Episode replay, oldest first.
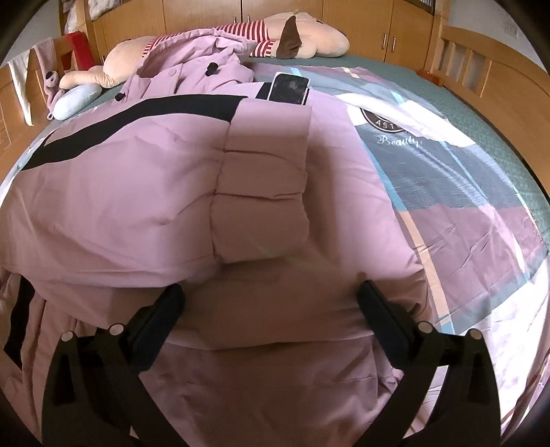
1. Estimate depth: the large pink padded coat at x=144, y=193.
approximately 3 inches
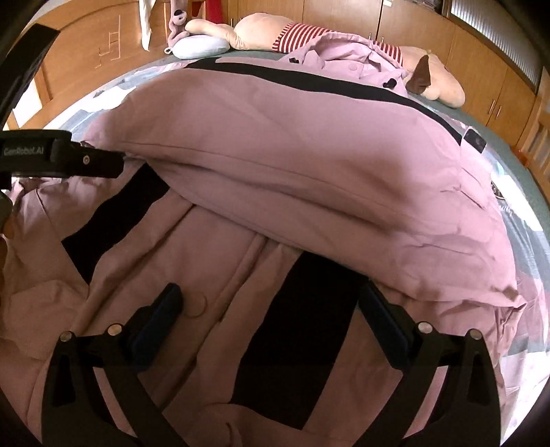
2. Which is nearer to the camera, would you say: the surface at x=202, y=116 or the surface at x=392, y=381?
the surface at x=392, y=381
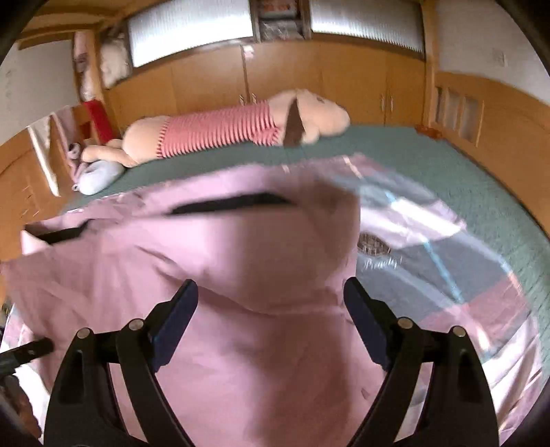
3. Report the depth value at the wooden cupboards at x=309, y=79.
approximately 35 inches
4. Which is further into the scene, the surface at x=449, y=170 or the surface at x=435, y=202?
the surface at x=449, y=170
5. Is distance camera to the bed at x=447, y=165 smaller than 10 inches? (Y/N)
N
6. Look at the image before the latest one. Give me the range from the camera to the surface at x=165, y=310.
approximately 3 inches
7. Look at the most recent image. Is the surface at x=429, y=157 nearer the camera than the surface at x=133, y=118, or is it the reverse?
the surface at x=429, y=157
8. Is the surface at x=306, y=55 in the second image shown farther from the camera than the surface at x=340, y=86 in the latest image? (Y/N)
N
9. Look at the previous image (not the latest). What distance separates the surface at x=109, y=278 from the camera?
approximately 4 inches
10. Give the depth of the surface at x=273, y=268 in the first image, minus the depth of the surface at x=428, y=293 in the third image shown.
-6 inches
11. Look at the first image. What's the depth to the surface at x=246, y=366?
approximately 3 inches
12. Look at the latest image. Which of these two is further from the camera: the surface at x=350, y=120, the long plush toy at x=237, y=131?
the surface at x=350, y=120
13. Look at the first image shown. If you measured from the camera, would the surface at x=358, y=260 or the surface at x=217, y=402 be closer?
the surface at x=217, y=402
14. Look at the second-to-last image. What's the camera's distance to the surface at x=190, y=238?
approximately 5 inches
